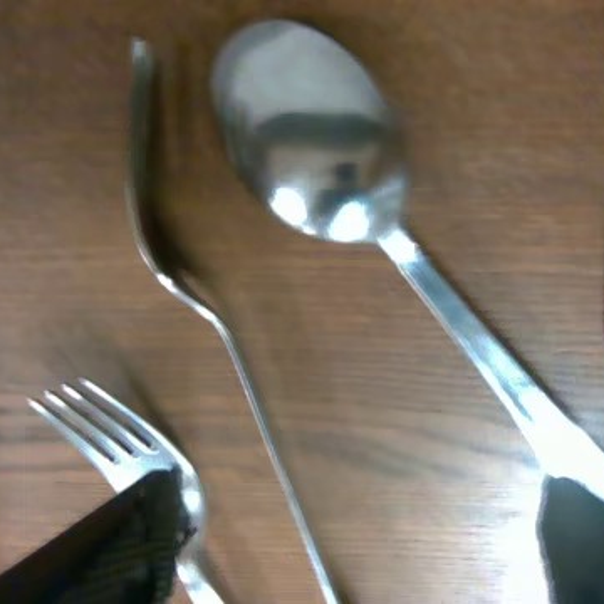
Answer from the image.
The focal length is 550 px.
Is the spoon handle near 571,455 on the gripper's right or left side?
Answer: Right
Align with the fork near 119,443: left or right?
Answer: Left
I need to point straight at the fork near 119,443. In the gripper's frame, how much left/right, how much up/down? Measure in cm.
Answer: Left: 7.7 cm, down: 4.4 cm
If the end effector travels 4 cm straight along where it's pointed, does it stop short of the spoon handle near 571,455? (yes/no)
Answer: Yes
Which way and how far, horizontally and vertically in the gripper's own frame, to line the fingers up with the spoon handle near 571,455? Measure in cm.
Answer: Right: 6.8 cm, down: 4.5 cm
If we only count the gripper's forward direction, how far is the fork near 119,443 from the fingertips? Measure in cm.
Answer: Around 6.8 cm
